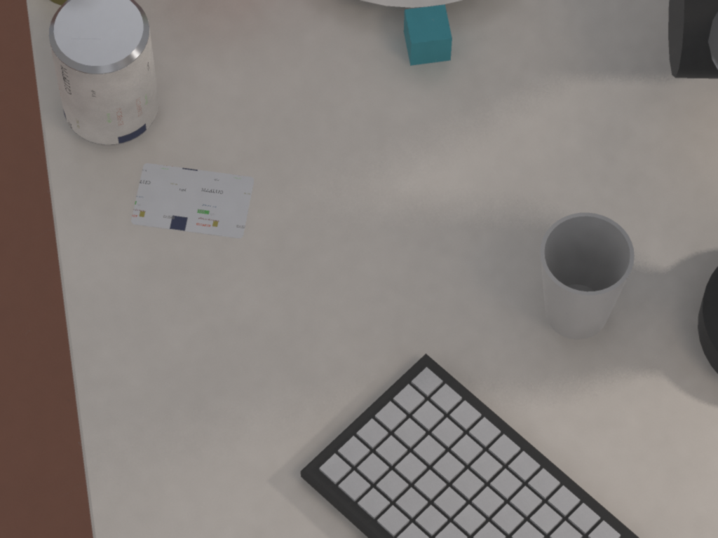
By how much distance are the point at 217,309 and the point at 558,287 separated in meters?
0.261

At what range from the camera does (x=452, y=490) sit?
1.702 m

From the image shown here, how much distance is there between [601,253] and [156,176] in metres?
0.347

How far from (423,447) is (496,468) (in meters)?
0.053

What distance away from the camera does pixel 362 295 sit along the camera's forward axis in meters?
1.793

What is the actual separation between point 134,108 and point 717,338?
0.468 m

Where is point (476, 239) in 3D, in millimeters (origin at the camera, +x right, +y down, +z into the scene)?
(89, -22, 1816)

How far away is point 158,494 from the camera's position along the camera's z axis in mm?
1718

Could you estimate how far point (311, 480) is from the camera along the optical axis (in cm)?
171.0

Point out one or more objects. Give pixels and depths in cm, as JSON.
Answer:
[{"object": "can", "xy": [104, 69], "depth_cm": 175.8}]

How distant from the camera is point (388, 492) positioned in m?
1.701

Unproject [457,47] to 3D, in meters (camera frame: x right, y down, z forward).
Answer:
(0.078, -0.175, 1.896)

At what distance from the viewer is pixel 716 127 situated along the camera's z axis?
1.863 metres

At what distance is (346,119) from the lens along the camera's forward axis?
186.5 cm

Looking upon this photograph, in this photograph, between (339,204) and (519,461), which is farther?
(339,204)

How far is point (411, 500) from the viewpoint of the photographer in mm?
1699

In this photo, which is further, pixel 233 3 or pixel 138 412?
pixel 233 3
